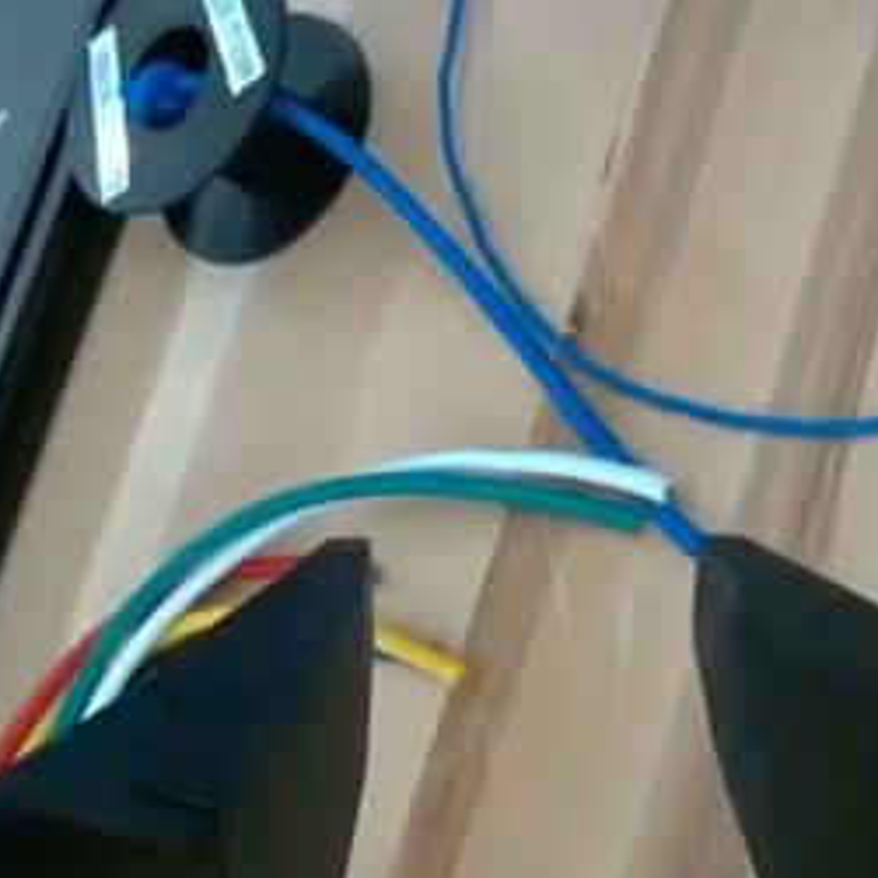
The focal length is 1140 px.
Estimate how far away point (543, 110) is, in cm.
24.5
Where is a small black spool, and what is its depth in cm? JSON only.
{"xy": [218, 169], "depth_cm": 24.4}
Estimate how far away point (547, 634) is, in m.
0.213
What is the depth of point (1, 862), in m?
0.036
